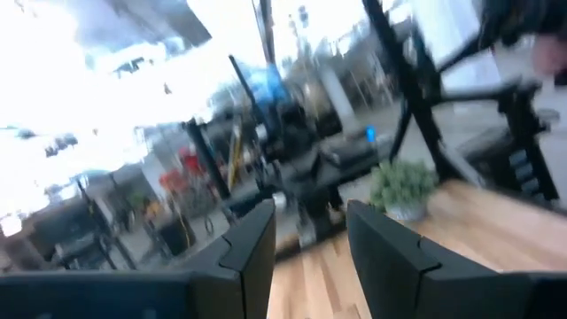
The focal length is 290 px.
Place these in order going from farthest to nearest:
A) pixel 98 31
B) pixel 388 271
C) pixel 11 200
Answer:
pixel 11 200, pixel 98 31, pixel 388 271

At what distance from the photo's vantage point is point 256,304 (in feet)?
0.236

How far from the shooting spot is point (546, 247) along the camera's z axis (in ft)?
1.249

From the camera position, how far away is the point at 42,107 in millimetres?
3123

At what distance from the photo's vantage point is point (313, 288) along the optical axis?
0.534 metres

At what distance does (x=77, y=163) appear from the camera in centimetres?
335.7

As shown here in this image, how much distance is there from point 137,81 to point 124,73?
0.536 ft

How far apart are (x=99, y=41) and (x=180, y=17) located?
87.5 cm

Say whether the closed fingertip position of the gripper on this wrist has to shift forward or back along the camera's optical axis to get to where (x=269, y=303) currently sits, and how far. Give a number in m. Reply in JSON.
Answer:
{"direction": "forward", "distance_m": 0.440}

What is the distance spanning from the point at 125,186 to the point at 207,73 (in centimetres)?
168.8

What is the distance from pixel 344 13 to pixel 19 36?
3.119 m

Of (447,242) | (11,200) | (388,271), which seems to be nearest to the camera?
(388,271)

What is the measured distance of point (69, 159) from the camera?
10.944ft

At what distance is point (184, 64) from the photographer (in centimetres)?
334.6

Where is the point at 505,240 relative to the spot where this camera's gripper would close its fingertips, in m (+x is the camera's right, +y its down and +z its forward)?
(0.318, 0.098, 0.315)

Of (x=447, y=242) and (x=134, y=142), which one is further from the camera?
(x=134, y=142)

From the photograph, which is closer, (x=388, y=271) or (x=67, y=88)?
(x=388, y=271)

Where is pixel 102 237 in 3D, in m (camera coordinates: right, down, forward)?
(-2.150, 0.878, 3.326)

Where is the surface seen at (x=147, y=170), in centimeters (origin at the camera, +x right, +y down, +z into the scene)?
(-169.5, 10.6, 349.4)

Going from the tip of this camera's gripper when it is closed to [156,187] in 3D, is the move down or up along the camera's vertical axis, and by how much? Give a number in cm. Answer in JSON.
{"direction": "down", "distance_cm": 29.3}

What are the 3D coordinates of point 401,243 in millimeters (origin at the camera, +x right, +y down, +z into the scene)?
(29, 20, 71)

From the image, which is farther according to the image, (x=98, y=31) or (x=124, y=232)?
(x=124, y=232)

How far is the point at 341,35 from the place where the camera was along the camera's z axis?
301.1 cm

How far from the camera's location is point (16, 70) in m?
2.754

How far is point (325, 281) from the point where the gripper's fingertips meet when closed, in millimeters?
478

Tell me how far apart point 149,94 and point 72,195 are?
1490 mm

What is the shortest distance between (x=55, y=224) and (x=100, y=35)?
2139mm
